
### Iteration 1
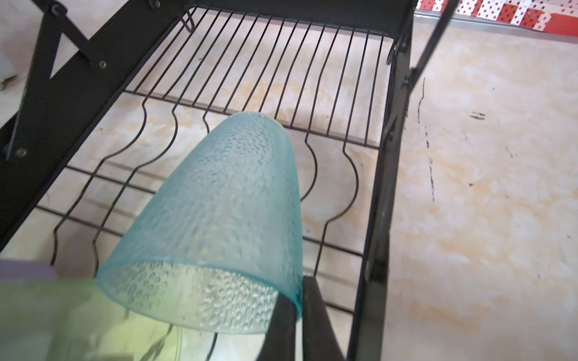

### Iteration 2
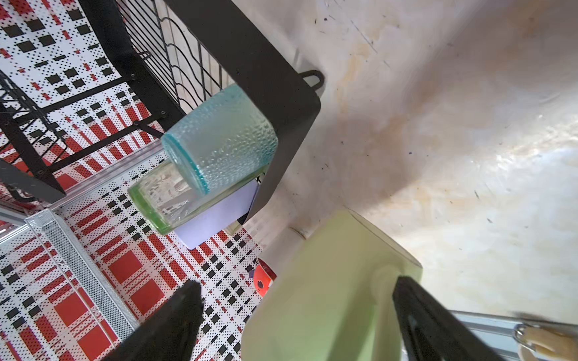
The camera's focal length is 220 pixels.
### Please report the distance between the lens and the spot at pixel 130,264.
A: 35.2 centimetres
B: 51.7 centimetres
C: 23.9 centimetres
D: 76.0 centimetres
D

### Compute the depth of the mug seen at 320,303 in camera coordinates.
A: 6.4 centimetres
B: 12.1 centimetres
B

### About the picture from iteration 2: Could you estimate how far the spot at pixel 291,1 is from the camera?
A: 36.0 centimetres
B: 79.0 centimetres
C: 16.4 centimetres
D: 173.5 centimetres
C

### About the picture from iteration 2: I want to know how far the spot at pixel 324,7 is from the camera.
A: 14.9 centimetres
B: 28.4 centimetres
A

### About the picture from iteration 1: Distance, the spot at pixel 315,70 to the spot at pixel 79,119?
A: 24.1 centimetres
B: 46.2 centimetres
A

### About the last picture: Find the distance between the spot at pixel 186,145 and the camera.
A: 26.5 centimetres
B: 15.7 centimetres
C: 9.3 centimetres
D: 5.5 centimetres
B

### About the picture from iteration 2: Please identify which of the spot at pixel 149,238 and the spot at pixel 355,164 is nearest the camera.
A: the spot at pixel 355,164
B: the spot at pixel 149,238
A

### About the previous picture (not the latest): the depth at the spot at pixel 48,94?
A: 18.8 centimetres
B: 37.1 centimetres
A

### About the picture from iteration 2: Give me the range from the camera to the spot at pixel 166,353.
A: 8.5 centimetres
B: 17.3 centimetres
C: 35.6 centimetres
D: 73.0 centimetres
A

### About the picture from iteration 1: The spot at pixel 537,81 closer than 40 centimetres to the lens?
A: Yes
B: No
A

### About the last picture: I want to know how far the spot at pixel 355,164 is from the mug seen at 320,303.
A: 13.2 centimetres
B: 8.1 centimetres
A

